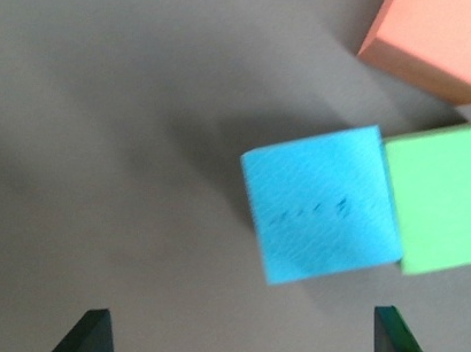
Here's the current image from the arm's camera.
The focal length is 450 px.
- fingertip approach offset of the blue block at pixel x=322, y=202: 2.5 centimetres.
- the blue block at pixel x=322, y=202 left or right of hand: Right.
